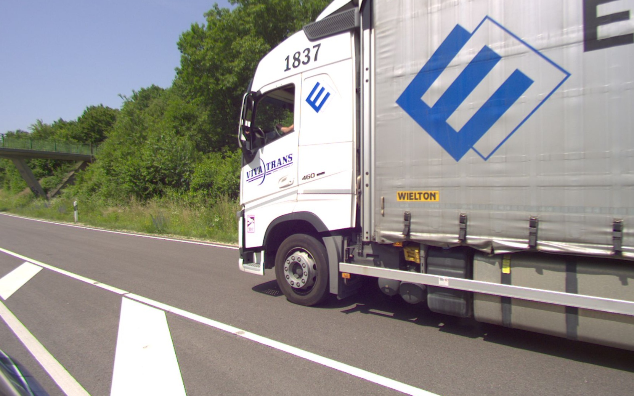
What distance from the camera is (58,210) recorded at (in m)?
28.3

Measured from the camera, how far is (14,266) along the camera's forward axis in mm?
7893

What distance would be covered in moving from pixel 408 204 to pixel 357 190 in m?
0.91

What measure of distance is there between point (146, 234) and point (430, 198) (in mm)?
13064

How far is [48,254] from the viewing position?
9.49m

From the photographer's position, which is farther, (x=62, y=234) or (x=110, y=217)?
(x=110, y=217)

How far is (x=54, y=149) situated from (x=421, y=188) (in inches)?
1831

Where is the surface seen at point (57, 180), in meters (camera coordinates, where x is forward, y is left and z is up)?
(44.24, 29.92, 2.04)

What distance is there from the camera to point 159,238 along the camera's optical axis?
1264 cm

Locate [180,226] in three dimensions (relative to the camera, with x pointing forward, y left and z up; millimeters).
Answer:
(16791, 5964, -1226)

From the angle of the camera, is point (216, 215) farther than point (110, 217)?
No

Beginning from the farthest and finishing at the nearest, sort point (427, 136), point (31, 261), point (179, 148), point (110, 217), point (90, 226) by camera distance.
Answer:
point (179, 148), point (110, 217), point (90, 226), point (31, 261), point (427, 136)

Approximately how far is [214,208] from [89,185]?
2125 cm

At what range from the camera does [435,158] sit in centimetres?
378

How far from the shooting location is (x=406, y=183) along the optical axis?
443 centimetres

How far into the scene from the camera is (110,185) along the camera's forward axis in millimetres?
26847

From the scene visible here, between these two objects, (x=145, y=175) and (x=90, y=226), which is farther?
(x=145, y=175)

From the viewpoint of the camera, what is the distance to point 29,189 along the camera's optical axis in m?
42.8

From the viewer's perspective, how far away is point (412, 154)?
4031 millimetres

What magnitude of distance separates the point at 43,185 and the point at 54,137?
22.0 ft

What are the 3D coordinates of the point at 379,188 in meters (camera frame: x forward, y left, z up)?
(4.19, -0.70, 0.11)

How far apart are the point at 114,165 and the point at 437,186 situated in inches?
1003

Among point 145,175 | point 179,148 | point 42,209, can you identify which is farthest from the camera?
point 42,209
